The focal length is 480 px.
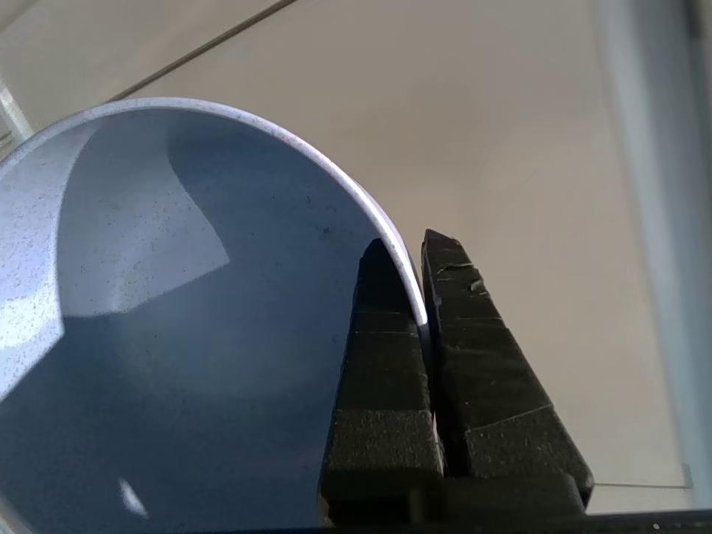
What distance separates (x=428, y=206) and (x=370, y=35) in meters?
0.087

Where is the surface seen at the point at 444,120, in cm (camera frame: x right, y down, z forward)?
(4.2, -7.0, 23.0)

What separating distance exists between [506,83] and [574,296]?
11.3 cm

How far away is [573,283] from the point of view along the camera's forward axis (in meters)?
0.245

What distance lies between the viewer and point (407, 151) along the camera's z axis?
0.244 metres

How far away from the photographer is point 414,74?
0.739ft

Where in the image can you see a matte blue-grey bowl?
[126, 311]

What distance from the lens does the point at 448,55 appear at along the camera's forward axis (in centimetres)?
21.6

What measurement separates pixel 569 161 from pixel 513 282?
0.228ft

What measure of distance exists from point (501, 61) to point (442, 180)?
61 mm

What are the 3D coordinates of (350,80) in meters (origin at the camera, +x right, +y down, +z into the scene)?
(-0.003, -0.091, 0.238)

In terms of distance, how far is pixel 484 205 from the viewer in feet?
0.795

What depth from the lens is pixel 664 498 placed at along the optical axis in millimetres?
284

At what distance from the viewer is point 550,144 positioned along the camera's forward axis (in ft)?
0.715

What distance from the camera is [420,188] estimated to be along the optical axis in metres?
0.251
